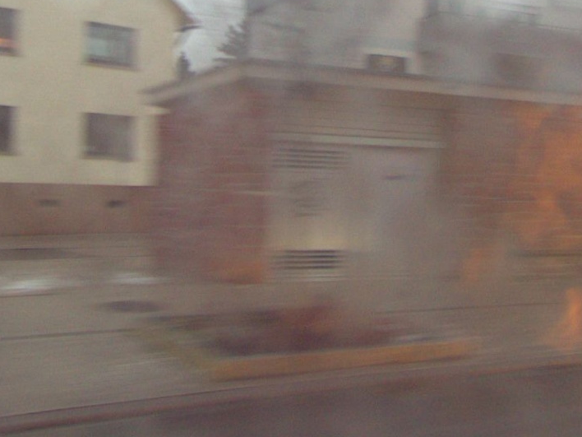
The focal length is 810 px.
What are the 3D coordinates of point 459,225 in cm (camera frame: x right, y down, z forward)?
(264, 9, 1297)

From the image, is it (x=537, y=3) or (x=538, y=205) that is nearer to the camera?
(x=538, y=205)

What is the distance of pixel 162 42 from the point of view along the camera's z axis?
83.7 feet

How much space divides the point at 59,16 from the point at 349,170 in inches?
559

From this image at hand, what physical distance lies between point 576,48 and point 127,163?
18.9 metres

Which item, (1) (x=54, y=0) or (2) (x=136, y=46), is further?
(2) (x=136, y=46)

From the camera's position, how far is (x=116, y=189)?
2462 cm

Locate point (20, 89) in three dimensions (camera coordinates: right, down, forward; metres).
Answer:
(-7.77, -3.55, 22.54)

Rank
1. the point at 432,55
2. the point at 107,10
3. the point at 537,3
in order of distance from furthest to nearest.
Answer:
the point at 537,3
the point at 432,55
the point at 107,10

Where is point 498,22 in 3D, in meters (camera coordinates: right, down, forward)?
(7.87, -7.17, 31.13)

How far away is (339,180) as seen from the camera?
12.2 meters

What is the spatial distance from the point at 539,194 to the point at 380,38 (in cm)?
1792

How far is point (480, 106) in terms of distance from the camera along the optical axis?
13060 mm

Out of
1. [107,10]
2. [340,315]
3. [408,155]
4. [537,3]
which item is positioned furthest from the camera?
[537,3]

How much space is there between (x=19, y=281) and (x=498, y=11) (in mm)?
24906

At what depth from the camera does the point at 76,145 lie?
77.8 ft

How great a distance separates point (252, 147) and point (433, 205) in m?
3.38

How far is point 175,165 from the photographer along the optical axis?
1365 cm

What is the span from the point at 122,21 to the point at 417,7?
1220 centimetres

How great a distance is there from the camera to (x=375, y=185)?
41.1ft

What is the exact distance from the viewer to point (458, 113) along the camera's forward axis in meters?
12.9

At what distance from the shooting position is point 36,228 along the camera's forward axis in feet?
75.2

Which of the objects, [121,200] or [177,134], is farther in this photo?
[121,200]
